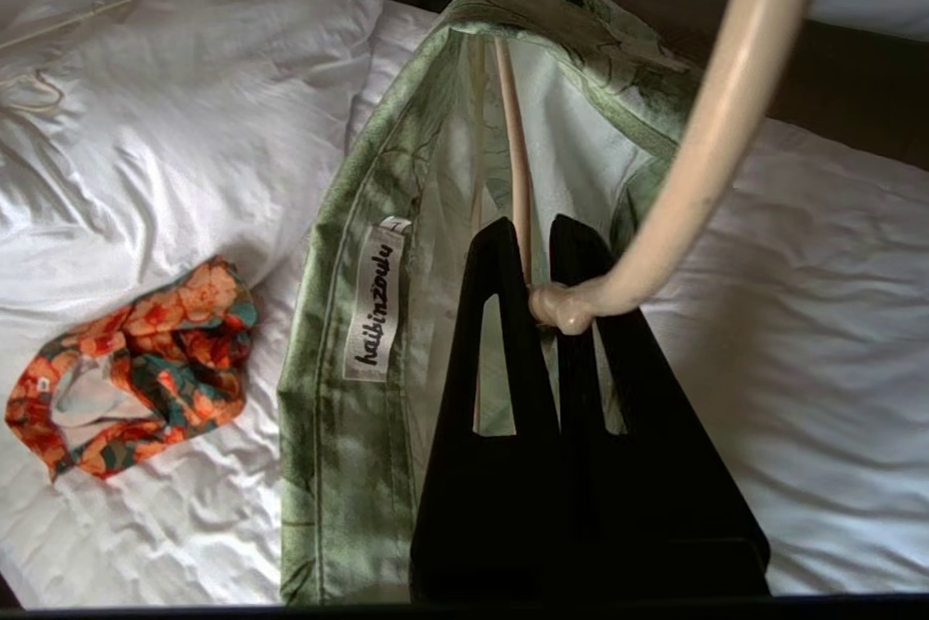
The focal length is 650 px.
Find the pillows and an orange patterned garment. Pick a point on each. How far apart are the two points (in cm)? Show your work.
Pillows: pixel (89, 119), depth ≈ 90.6 cm
Orange patterned garment: pixel (129, 381), depth ≈ 91.9 cm
Offset across the image ≈ 37.5 cm
Depth offset = 91.9 − 90.6 = 1.3 cm
Distance = √(offset across the image² + depth offset²) = √(37.5² + 1.3²) = 37.5 cm
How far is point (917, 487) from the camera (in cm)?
65.7
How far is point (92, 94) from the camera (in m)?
0.915
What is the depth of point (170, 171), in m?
0.949
